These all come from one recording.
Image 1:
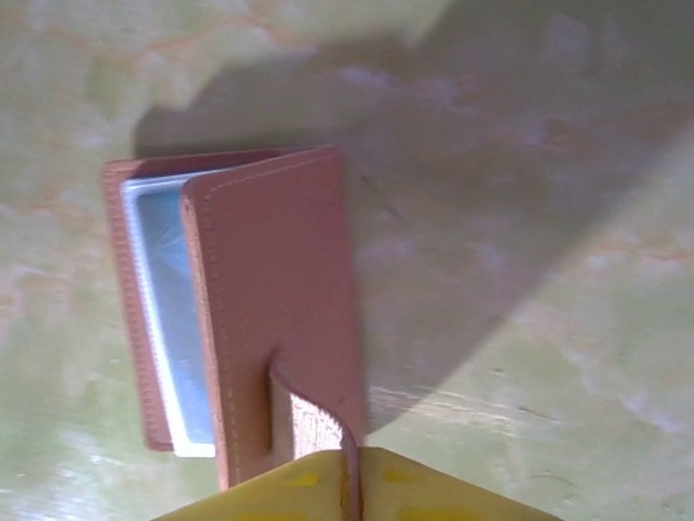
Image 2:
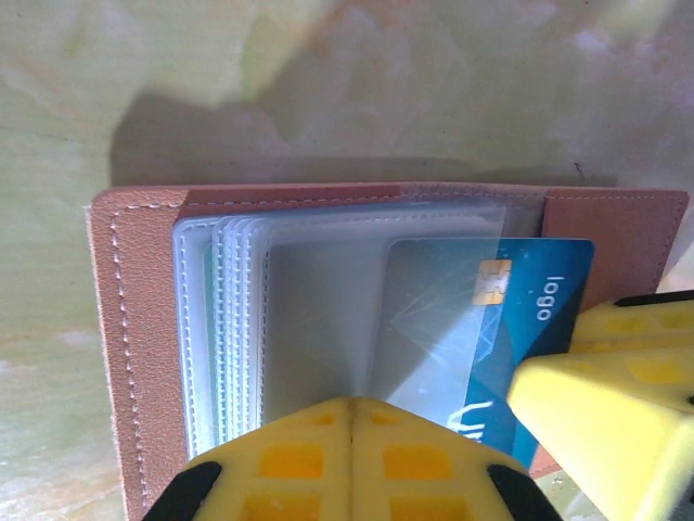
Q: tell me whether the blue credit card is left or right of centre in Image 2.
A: right
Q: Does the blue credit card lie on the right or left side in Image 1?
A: left
